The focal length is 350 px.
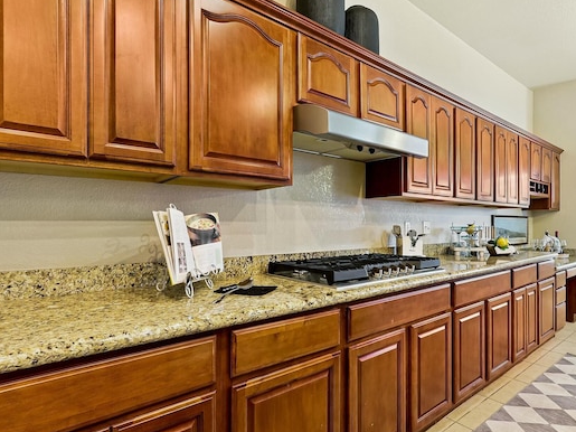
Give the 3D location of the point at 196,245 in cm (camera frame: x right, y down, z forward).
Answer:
(-37, 12, 143)

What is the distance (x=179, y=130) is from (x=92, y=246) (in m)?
0.62

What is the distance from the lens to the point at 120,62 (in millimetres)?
1241

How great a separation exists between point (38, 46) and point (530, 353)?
388cm

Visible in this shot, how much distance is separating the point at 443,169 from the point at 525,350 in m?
1.67

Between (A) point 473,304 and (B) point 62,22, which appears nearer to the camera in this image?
(B) point 62,22

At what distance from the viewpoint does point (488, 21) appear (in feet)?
10.5

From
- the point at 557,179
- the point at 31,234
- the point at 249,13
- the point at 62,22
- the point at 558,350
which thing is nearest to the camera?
the point at 62,22

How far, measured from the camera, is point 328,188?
2361mm

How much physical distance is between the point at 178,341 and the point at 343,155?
1.67 metres

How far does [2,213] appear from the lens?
130 centimetres

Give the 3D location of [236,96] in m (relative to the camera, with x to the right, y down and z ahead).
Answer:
(-0.22, -0.51, 1.53)

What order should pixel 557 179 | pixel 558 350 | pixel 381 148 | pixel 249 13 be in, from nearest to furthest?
pixel 249 13, pixel 381 148, pixel 558 350, pixel 557 179

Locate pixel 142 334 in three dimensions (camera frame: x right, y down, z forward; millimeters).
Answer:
(-392, 319, 945)

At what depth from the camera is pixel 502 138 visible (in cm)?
339

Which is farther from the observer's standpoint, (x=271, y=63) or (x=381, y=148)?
(x=381, y=148)

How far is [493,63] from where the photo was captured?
407 centimetres

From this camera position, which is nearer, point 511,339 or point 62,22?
point 62,22

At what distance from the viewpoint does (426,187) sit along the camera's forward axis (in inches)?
99.5

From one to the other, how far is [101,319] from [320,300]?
756 mm

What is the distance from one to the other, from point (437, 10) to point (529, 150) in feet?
6.35

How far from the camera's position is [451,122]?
2.74m

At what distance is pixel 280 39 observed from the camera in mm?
1689
